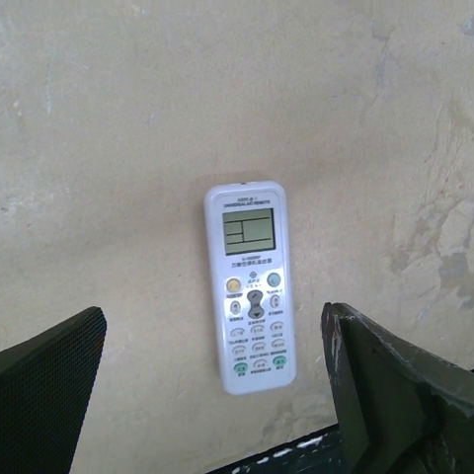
How far to the side of the end effector does the remote @ (245, 206) lie? About 10 millimeters right, I think.
Depth estimate for the remote @ (245, 206), please. Roughly 248 millimeters.
